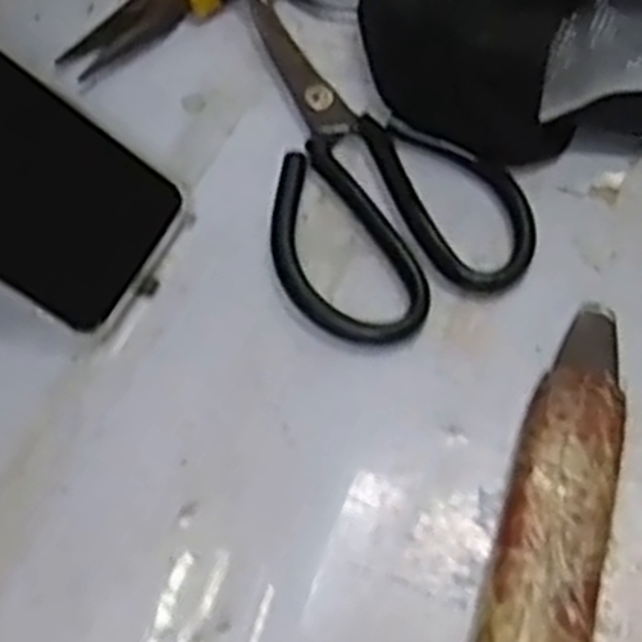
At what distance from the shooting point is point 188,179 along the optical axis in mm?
448

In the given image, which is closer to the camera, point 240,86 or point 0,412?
point 0,412

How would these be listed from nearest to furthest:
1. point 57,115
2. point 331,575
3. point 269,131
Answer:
point 331,575
point 57,115
point 269,131

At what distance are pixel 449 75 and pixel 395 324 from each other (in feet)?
0.352

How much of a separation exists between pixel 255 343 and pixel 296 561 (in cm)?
8.6

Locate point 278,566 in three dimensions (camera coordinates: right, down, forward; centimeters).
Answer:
(-1.4, 8.3, 36.9)

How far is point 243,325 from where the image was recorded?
1.362ft

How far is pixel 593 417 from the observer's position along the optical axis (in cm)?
37.5

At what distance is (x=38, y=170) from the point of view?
39.9 centimetres

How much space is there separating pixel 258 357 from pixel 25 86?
0.440 feet

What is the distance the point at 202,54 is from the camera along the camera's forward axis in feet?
1.569

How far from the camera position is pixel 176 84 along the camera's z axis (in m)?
0.470

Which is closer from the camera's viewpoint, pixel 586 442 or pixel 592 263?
pixel 586 442

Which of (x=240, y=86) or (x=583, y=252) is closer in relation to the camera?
(x=583, y=252)

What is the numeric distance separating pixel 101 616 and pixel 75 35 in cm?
26.1

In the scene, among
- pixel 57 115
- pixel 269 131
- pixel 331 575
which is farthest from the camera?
pixel 269 131

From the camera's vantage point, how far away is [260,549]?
14.68 inches

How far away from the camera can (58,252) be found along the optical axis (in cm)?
39.7

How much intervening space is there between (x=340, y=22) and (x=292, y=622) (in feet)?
0.893

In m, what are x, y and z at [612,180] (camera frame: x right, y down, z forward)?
(0.125, -0.060, 0.440)

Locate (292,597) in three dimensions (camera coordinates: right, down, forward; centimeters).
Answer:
(-0.9, 9.2, 36.5)

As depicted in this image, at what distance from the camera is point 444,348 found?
40.7 cm

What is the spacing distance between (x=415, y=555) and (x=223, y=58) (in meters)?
0.241
